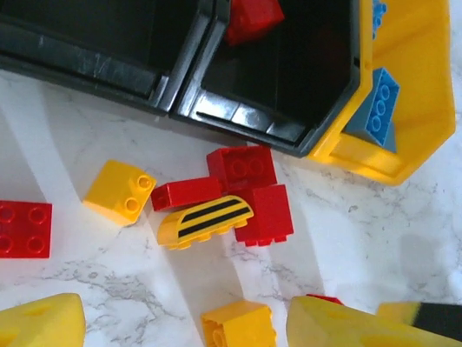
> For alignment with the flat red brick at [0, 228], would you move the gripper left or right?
Left
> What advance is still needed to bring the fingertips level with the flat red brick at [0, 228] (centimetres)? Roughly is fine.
8 centimetres
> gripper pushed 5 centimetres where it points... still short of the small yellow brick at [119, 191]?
Yes
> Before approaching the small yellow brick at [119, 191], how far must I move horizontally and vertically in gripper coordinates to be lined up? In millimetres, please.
Left: 41 millimetres; down: 20 millimetres
